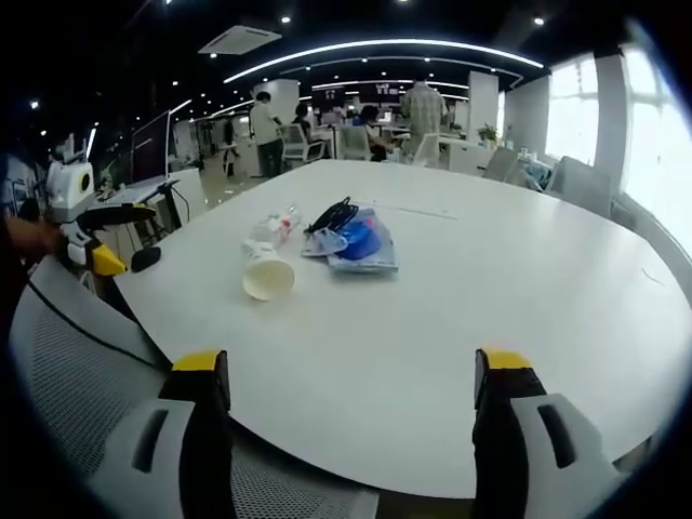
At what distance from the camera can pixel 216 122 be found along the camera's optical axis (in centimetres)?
455.5

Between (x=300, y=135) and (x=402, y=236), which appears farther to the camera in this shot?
(x=300, y=135)

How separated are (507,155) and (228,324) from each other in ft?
5.33

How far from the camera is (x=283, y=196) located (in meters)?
0.71

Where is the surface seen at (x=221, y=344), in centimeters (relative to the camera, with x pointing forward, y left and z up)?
(24.7, 16.8, -11.7)

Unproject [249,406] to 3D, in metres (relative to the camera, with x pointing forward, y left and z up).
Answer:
(0.182, 0.105, -0.157)

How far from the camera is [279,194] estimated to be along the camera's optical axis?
28.77 inches

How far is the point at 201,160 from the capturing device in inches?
183.50

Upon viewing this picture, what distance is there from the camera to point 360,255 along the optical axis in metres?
0.39

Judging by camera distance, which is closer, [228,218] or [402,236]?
[402,236]

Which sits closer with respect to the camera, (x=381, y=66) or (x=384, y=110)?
(x=384, y=110)

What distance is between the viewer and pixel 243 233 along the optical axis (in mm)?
504

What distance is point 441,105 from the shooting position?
6.666 feet

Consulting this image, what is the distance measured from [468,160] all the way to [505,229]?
2.71 metres

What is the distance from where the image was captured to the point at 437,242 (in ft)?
1.45

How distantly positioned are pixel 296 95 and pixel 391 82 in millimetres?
3602

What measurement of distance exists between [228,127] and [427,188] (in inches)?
242.48

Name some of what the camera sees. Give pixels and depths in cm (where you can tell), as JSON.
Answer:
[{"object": "blue pouch", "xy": [362, 242], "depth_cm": 39.8}, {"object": "black cable", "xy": [332, 215]}, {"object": "tipped cup", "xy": [267, 277], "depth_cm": 31.4}, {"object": "clear bottle", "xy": [276, 226]}]
